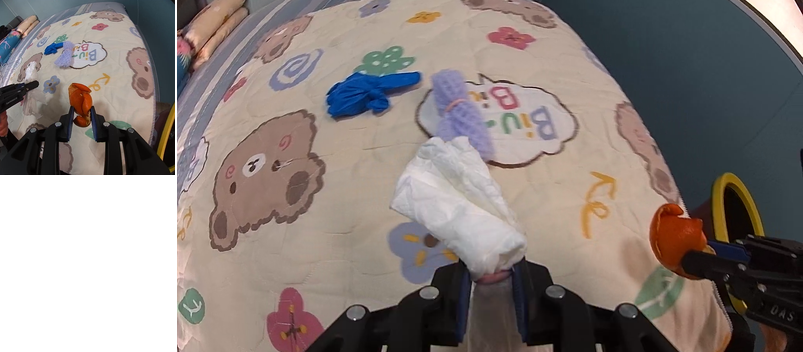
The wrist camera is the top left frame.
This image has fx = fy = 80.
I need the actual distance from the surface at 90,34 to the surface at 131,33, not the on-screen one. [centimetres] Round it. Just the number.
=> 19
If I'm looking through this camera, how far away is the surface at 139,133? [centimetres] Round it. Just the number.
=> 14
Between the surface at 90,39 and the surface at 33,143, which is nearer the lens?
=> surface at 33,143
Which of these is closer to the viewer: the surface at 58,22 or the surface at 131,33?
=> surface at 131,33
Find the real distance, not the image one, between the surface at 33,143 and the surface at 90,39. [centimetres] Round it. Just the number.
=> 38
distance camera the surface at 90,34
[centimetres] Round it. Just the number.
=> 33
Camera distance of the surface at 56,26? [centimetres] Round it. Just the number.
=> 50
